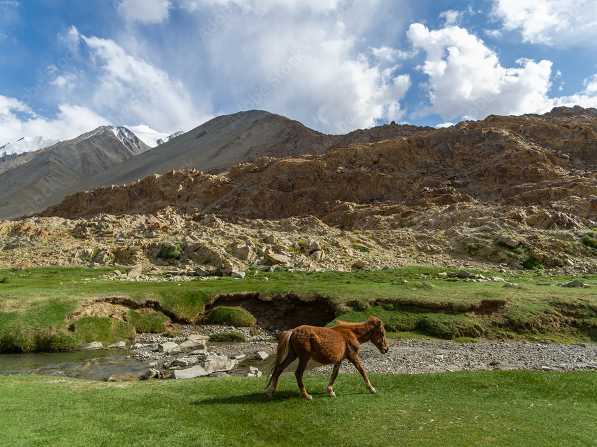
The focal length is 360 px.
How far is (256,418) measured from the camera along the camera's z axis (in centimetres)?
760

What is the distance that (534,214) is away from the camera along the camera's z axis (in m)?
47.5

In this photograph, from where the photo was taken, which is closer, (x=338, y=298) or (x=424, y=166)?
(x=338, y=298)

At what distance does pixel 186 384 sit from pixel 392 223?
50.9m

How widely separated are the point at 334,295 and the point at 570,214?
142ft

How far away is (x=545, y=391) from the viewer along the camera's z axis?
941cm

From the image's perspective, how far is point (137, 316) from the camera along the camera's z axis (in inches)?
789

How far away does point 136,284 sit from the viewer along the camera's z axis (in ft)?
78.7

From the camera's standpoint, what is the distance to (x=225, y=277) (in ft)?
94.4

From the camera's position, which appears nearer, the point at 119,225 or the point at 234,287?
the point at 234,287

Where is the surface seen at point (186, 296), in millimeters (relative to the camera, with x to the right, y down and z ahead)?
(-6747, 4417, 21763)

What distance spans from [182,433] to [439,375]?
7951 millimetres

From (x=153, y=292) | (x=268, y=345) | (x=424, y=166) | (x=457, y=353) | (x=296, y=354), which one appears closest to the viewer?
(x=296, y=354)

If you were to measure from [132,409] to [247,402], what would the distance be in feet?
8.31

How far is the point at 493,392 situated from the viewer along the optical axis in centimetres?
950

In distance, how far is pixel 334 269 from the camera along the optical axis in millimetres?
33875

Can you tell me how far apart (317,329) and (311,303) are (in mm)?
12969

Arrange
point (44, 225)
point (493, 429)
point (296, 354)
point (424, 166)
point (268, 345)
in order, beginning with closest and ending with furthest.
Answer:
point (493, 429) → point (296, 354) → point (268, 345) → point (44, 225) → point (424, 166)

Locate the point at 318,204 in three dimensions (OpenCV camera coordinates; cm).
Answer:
(429, -410, 7593)

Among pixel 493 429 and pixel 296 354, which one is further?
pixel 296 354

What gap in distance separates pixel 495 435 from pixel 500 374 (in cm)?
482

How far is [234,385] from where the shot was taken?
10.2m

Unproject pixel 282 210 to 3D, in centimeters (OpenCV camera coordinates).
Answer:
(-344, -286, 7734)
